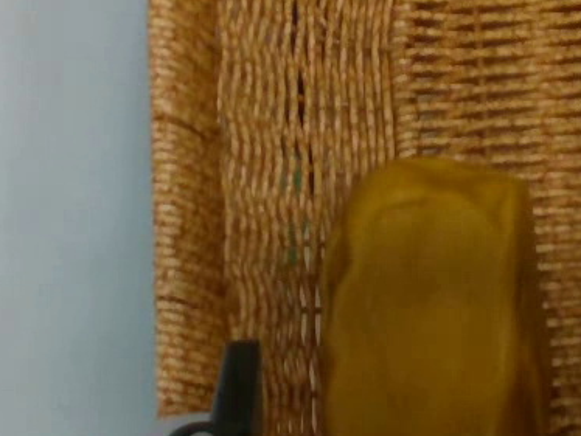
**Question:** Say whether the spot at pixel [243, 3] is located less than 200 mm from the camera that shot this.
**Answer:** No.

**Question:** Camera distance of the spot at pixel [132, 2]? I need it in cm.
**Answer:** 37

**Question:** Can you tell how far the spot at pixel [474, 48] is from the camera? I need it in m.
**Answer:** 0.28

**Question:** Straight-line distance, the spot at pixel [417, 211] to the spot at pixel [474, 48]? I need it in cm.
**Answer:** 7

